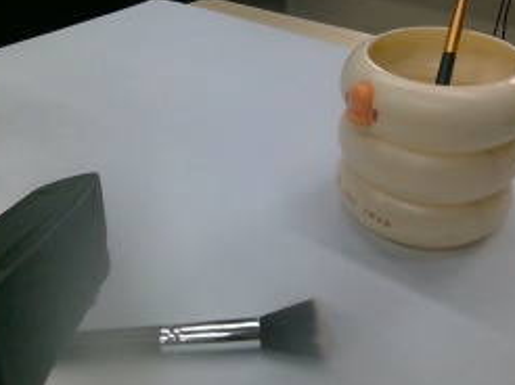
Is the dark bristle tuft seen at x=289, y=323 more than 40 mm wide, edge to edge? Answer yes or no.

No

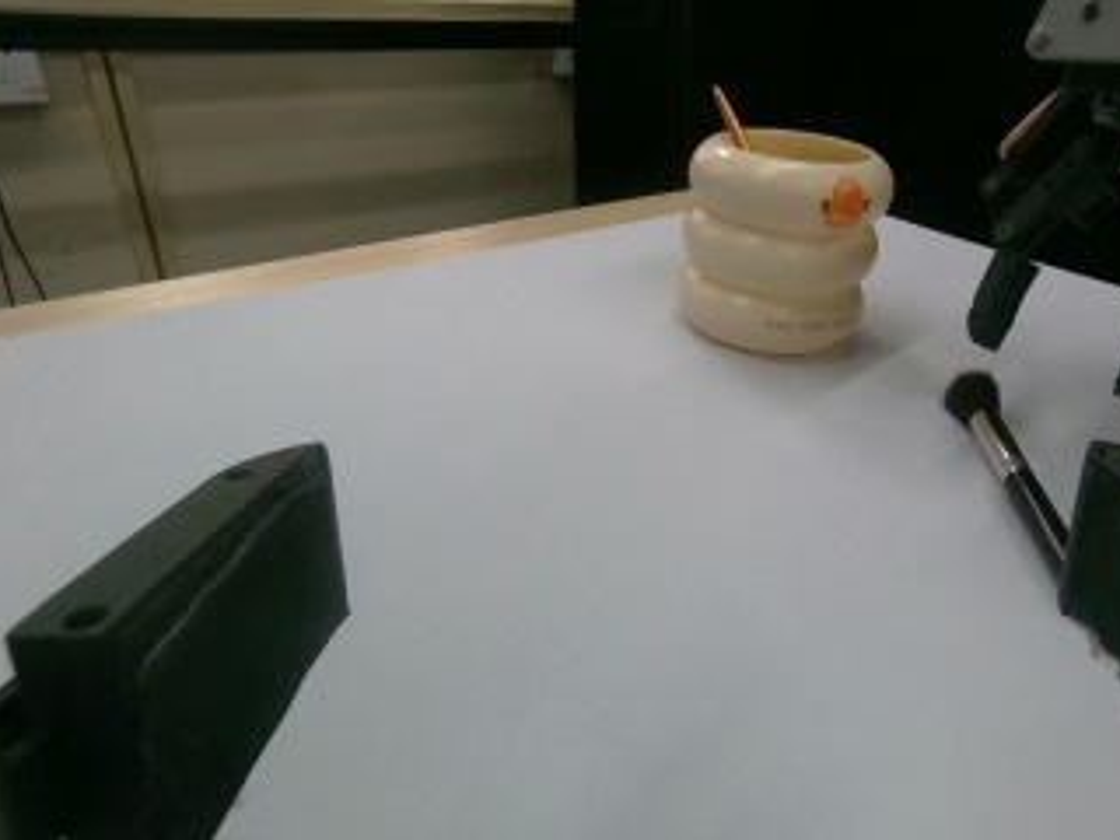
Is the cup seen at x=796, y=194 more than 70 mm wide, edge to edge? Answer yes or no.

Yes

